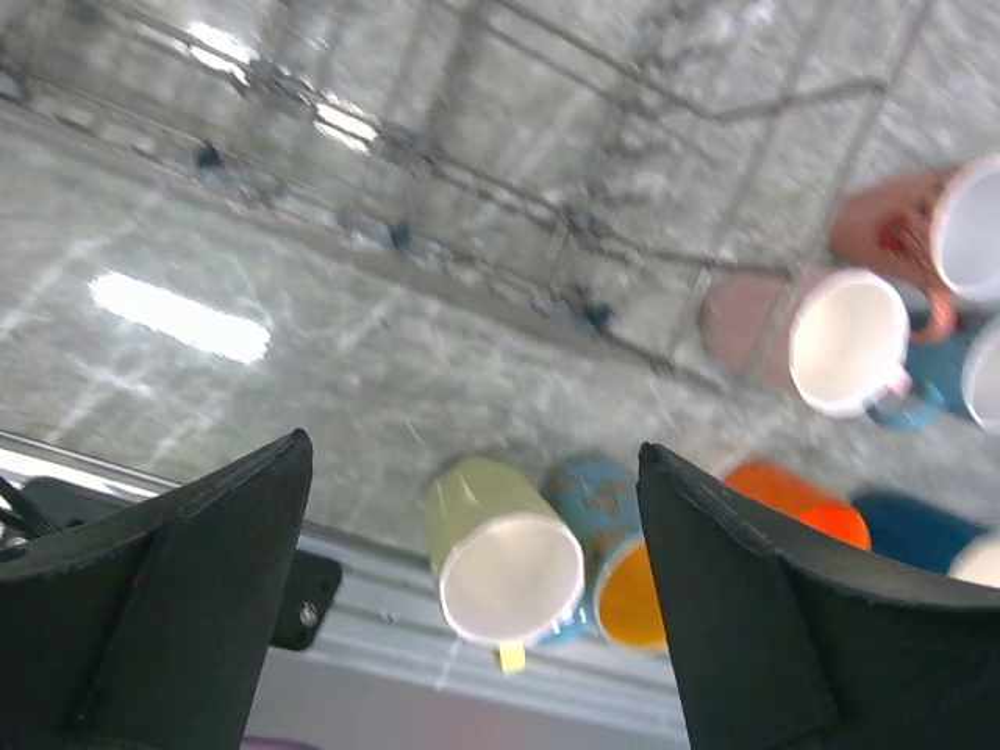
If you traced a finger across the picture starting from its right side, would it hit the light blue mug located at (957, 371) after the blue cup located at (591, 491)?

no

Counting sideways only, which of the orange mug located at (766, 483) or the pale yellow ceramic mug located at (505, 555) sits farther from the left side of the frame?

the orange mug

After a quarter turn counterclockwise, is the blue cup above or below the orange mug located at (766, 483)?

below

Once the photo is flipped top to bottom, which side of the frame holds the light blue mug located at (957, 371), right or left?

right

